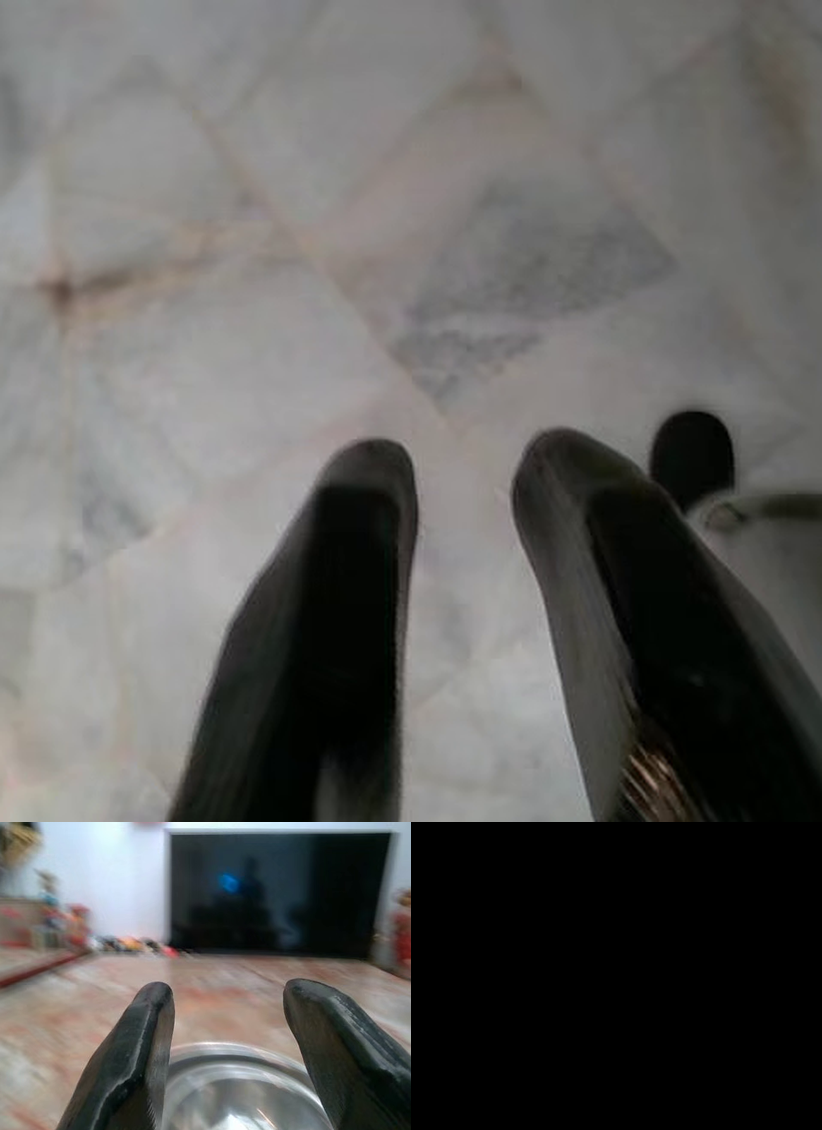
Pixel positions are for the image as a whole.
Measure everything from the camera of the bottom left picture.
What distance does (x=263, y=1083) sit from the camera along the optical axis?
0.229 metres

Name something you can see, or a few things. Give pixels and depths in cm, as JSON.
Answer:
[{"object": "bowl", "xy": [242, 1097], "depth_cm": 22.6}]

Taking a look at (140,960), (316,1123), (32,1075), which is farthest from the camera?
(140,960)

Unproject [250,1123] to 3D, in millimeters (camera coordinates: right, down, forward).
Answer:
(35, 114, 214)

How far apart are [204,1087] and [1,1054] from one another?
281 millimetres

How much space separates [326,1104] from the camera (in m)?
0.076

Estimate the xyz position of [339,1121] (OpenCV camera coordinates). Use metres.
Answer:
(0.034, 0.037, 0.071)

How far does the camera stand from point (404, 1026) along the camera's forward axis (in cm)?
43.3

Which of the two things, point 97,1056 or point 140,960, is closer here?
point 97,1056

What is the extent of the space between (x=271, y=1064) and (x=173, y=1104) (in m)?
0.092

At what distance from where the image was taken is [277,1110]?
0.212 metres

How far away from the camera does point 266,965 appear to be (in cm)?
84.6

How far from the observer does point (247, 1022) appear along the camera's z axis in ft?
1.439

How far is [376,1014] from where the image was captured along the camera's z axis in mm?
476

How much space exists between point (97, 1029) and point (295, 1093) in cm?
30.5

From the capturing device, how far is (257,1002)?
525mm

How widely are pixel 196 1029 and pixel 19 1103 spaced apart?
22.6 centimetres

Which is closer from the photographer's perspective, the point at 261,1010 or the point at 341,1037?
the point at 341,1037
